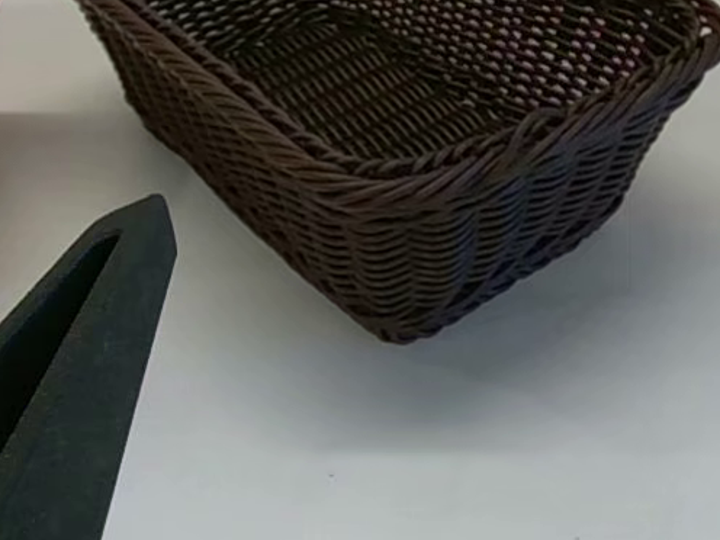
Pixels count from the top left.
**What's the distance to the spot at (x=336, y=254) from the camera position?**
36.4 cm

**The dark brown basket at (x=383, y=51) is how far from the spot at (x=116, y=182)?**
16.8 cm

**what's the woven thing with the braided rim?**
It's an empty dark brown wicker-style basket.

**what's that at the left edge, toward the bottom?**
That's a black, pointed gripper finger with a slot in it.

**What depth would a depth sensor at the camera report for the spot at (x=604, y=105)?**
33.2 cm

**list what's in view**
A dark brown woven basket, a white surface under it, and a black gripper finger.

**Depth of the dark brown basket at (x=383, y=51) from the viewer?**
54.2 cm

